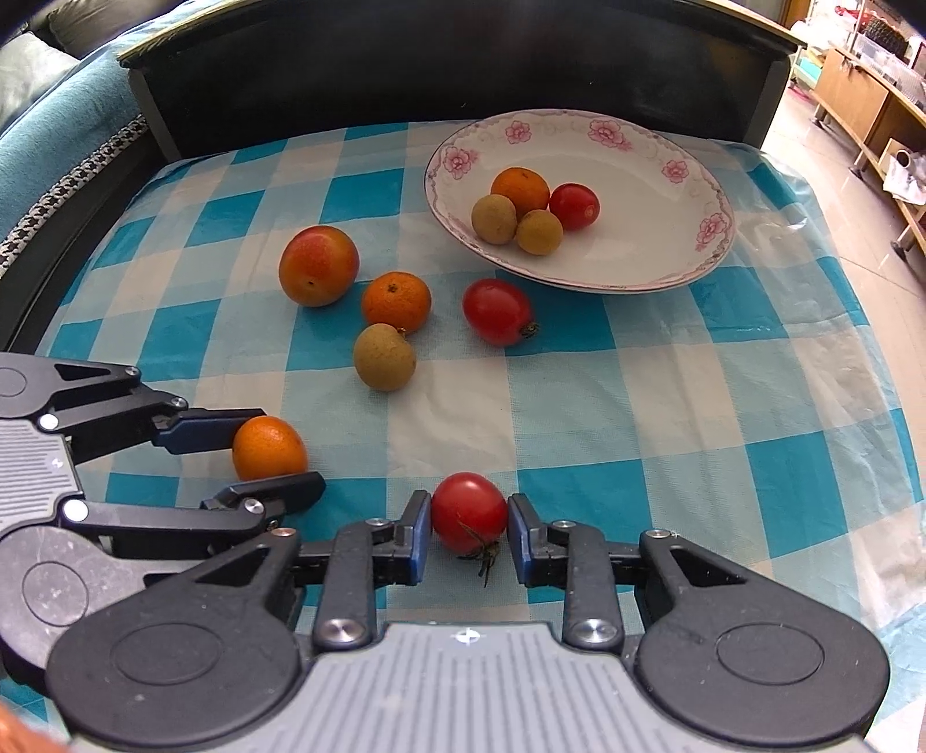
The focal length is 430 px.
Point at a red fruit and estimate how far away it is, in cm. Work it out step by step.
Pixel: (467, 505)
Edges: (439, 485), (495, 541)
Size in pixels = sqrt((495 - 439)**2 + (541 - 485)**2) = 79 px
Real size ~ 2.6 cm
Distance from the camera = focal length * real size / size in pixels = 430 * 2.6 / 79 = 14.2 cm
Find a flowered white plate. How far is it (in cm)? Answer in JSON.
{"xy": [664, 228], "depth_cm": 23.1}
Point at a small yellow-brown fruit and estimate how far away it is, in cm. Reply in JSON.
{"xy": [493, 218], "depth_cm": 20.9}
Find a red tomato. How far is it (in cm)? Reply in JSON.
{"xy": [577, 207], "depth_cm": 21.7}
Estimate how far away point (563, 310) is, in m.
0.218
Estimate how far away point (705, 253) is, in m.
0.198
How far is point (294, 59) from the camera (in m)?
0.258
